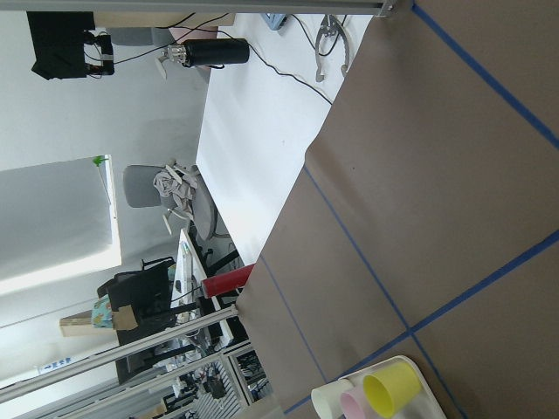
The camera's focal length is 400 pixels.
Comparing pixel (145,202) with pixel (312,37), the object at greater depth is pixel (145,202).
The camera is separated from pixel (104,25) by 108.4 cm.
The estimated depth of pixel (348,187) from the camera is 76.7 cm.
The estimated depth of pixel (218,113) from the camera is 147.7 cm.
